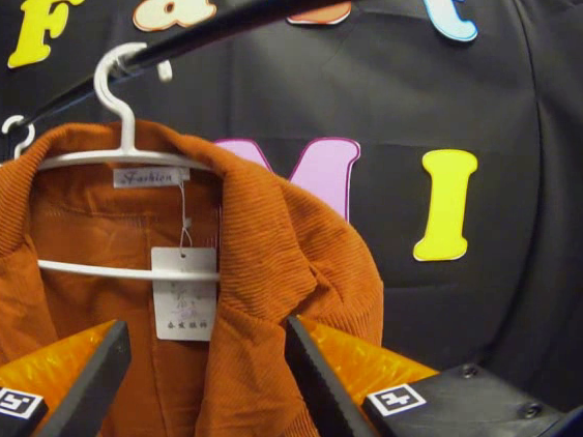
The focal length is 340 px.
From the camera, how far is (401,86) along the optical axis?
711 millimetres

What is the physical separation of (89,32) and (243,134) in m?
0.56

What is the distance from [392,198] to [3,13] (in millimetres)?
1369

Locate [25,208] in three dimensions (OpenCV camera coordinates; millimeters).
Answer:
(-177, -1, 170)

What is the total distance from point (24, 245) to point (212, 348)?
16.2 centimetres

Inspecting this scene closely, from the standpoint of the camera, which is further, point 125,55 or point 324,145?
point 324,145

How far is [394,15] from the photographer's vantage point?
2.262 feet

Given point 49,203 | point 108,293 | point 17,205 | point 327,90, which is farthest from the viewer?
point 327,90

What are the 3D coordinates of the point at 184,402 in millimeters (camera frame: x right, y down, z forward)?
(-82, 199, 251)

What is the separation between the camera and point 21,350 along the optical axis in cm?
16.7

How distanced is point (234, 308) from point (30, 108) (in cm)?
88.2

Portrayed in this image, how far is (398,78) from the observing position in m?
0.71

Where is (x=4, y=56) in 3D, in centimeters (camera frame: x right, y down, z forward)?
(-84.8, -54.7, 59.2)

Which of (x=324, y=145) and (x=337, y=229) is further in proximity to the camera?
(x=324, y=145)

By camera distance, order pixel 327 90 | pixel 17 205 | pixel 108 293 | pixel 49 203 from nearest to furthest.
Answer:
pixel 17 205 → pixel 49 203 → pixel 108 293 → pixel 327 90

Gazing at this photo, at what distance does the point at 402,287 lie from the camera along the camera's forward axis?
75.3cm

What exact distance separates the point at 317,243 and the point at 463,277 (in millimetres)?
694

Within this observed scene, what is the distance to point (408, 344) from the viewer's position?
2.529 ft

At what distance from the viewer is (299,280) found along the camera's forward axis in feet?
0.76

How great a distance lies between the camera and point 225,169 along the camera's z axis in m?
0.20

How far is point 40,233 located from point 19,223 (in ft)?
0.12

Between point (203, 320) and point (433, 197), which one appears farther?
point (433, 197)

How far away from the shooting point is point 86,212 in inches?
8.38
